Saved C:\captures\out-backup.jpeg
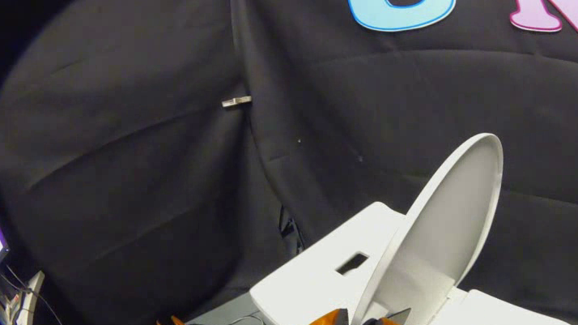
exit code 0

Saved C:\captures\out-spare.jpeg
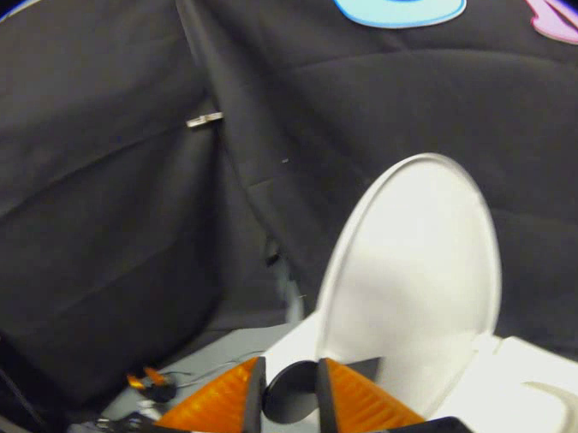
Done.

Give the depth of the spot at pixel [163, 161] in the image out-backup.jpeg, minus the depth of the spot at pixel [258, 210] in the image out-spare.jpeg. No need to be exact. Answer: -16 centimeters
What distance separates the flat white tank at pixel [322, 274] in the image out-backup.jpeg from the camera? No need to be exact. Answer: approximately 43 centimeters
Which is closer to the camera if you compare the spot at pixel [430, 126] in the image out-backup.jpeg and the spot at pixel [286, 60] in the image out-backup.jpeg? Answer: the spot at pixel [430, 126] in the image out-backup.jpeg
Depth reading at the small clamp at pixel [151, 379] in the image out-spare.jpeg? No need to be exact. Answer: approximately 86 centimeters
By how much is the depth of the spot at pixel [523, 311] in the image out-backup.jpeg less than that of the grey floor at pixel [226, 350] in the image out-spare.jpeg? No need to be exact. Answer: 78 centimeters
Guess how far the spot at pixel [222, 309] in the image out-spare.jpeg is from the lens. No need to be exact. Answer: approximately 111 centimeters
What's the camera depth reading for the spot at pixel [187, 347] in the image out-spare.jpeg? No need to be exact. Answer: approximately 106 centimeters
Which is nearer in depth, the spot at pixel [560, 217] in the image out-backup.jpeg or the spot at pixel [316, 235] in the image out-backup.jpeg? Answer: the spot at pixel [560, 217] in the image out-backup.jpeg
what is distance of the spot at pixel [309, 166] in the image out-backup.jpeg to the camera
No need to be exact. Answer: approximately 114 centimeters
